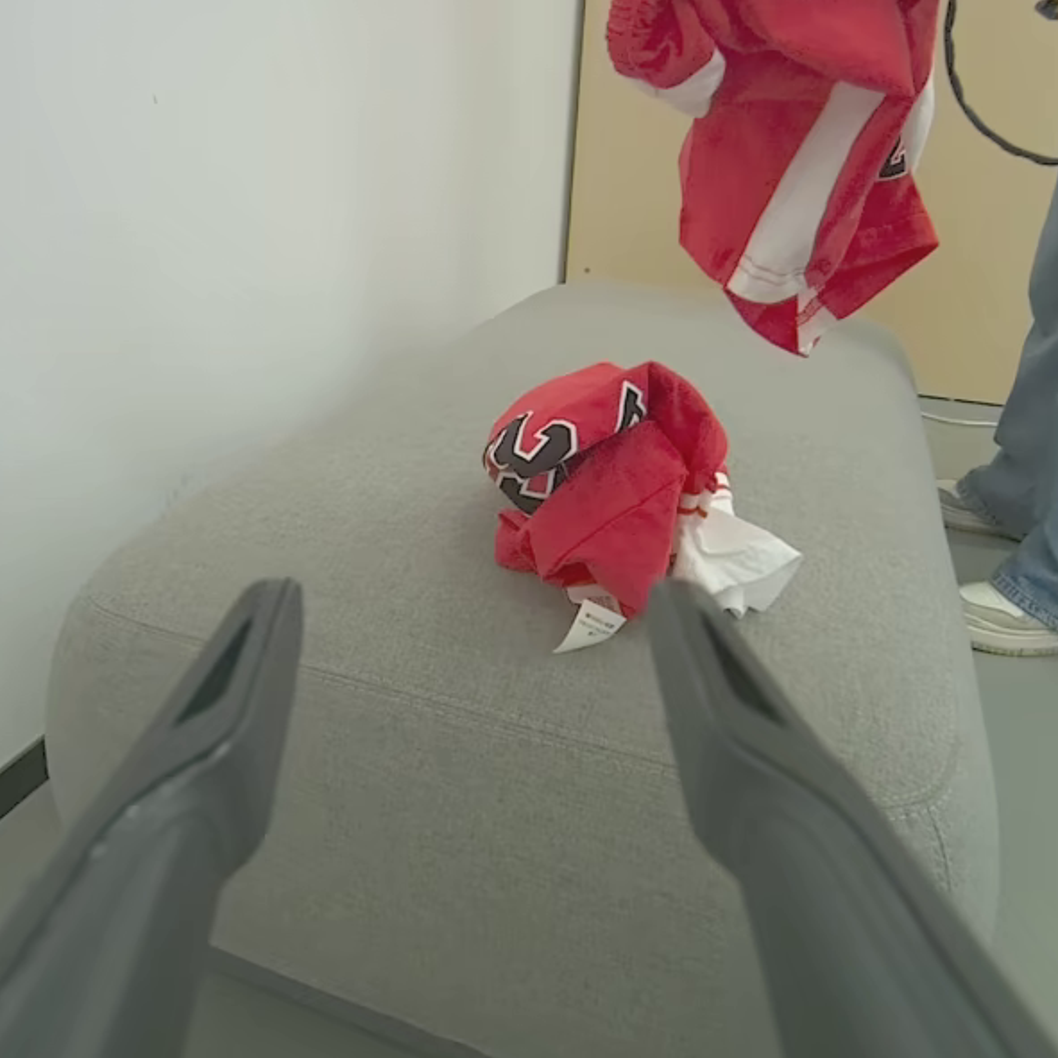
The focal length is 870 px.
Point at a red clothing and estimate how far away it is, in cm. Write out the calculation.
Position in the image: (602, 457)
Opposite edges: (555, 584), (643, 365)
Size in pixels = √((643 − 555)² + (584 − 365)²) = 236 px
Physical size ≈ 12.6 cm
Depth = focal length × physical size ÷ size in pixels = 870 × 12.6 ÷ 236 = 46.4 cm
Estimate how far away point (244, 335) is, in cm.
107.4
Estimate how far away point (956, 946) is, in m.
0.060
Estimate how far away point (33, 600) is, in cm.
85.2
